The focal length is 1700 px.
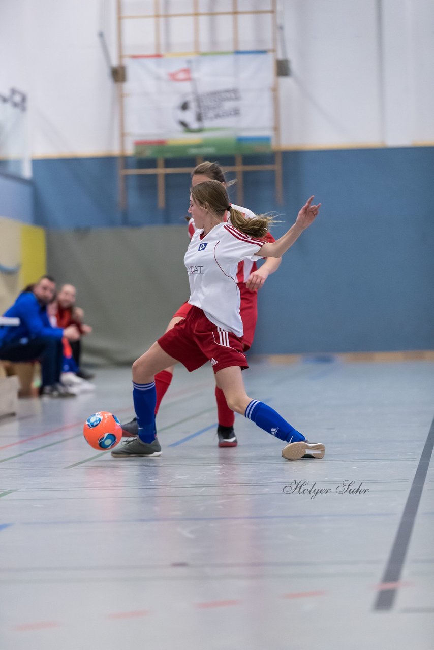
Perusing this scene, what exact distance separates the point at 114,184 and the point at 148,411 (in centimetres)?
1813

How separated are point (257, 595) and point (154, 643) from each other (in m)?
0.57

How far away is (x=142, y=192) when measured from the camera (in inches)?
1023

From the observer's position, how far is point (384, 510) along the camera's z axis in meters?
5.57

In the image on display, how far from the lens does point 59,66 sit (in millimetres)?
26062

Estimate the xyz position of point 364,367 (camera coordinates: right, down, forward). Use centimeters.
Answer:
(192, 56, 2211)

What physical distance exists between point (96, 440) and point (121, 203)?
17.9 metres

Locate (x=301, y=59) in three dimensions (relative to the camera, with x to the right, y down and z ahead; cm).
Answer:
(126, -399, 2548)

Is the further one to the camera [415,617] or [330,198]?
[330,198]

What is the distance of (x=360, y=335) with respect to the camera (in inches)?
1016

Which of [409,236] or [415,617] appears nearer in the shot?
[415,617]

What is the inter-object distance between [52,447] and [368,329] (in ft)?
54.7

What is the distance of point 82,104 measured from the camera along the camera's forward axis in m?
25.9

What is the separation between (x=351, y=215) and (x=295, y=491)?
64.5 ft

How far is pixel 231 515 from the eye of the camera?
5.60 m

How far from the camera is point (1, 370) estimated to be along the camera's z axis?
16000mm

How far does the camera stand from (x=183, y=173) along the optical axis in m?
25.8

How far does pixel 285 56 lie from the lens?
25.3m

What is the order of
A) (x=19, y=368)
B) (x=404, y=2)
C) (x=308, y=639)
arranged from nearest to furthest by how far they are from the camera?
(x=308, y=639) → (x=19, y=368) → (x=404, y=2)

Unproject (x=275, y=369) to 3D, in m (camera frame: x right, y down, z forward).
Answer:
(0.77, 0.59, 22.31)

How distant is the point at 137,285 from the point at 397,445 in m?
17.3

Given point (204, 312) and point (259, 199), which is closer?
point (204, 312)

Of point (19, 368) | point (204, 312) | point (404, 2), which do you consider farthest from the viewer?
point (404, 2)
